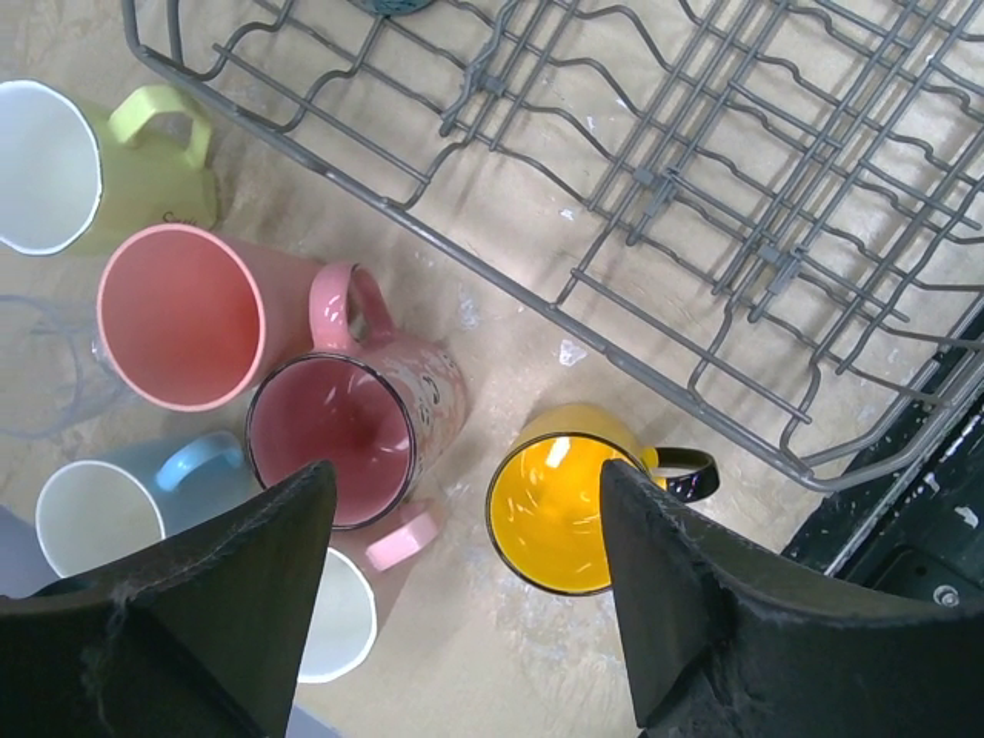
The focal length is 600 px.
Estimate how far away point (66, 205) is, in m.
0.335
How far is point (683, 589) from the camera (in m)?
0.084
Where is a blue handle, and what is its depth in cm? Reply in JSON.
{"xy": [217, 445], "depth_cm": 33.8}
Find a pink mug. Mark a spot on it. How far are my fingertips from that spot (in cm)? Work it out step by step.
Where the fingertips would meet: pixel (466, 475), depth ≈ 14.8 cm
Pink mug: pixel (203, 311), depth ≈ 34.2 cm
Ahead = object depth − fingertip depth = 34.2 − 14.8 = 19.4 cm
Right of the fingertips ≈ -16.2 cm
Down from the fingertips ≈ -6.1 cm
Distance = √(ahead² + right² + down²) = √(19.4² + (-16.2)² + (-6.1)²) = 26.0 cm
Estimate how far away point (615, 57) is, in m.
0.345
